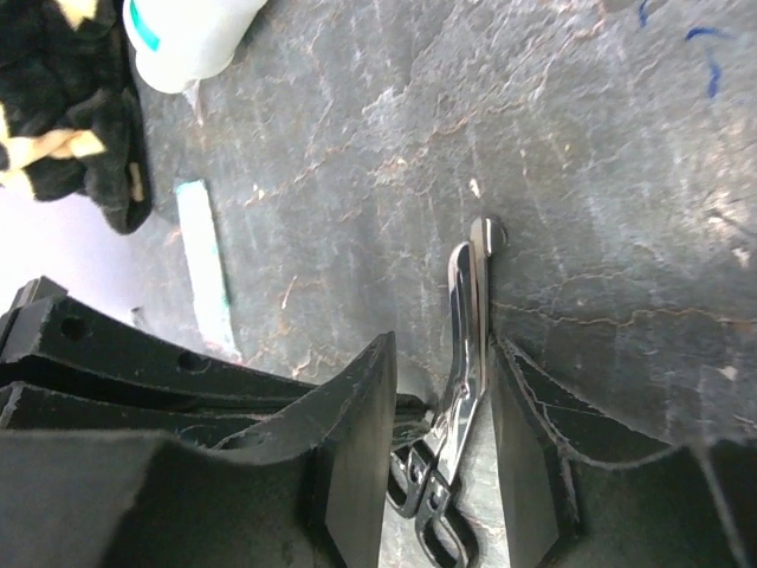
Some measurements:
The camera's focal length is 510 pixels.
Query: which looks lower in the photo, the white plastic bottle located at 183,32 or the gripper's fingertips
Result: The gripper's fingertips.
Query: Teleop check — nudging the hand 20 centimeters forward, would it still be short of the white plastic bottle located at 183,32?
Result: No.
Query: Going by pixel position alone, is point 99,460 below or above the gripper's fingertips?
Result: Below.
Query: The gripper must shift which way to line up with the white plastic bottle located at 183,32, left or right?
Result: Left.
